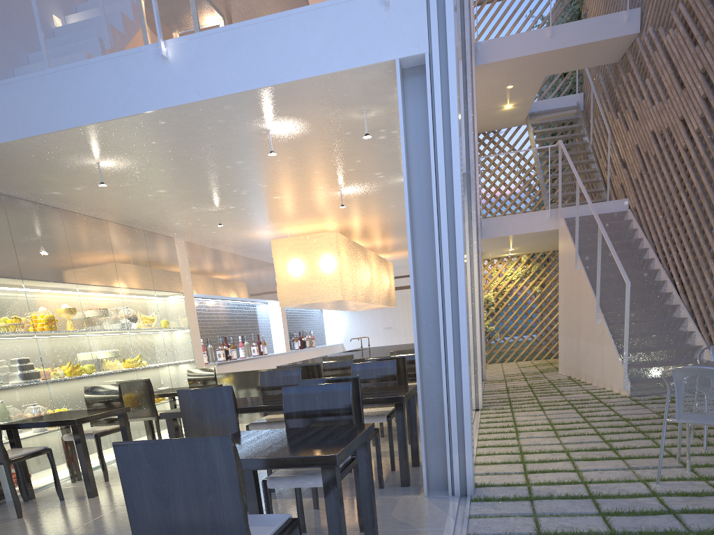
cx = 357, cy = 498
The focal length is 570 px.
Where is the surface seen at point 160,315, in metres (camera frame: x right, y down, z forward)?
(-1.20, -1.11, 3.49)

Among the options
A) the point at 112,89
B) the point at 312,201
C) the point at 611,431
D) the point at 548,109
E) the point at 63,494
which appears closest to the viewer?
the point at 112,89

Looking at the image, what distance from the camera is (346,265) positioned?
386 cm

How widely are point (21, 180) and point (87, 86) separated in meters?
0.70

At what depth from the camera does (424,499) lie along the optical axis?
1.84m

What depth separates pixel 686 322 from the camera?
3807mm

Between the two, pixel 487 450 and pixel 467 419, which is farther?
pixel 487 450

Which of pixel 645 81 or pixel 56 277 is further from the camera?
pixel 645 81

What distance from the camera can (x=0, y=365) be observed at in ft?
7.69

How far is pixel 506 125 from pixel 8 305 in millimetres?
5957

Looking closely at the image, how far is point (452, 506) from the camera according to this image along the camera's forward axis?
5.72ft

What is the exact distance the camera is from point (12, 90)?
1.78 m

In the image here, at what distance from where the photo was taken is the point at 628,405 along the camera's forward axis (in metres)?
3.23

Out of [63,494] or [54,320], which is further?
[54,320]

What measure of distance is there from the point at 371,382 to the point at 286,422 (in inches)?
36.2

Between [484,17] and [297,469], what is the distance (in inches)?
283

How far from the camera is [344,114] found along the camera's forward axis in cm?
189

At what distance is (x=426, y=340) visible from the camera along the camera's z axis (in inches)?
70.8

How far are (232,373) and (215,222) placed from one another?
96 centimetres

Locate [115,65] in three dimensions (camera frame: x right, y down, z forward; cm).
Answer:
(-71, -128, 170)

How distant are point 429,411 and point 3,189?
198 centimetres

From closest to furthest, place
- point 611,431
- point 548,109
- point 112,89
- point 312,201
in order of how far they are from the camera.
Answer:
point 112,89 → point 611,431 → point 312,201 → point 548,109

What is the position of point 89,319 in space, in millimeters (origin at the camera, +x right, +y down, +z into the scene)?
(-1340, -895, 2874)
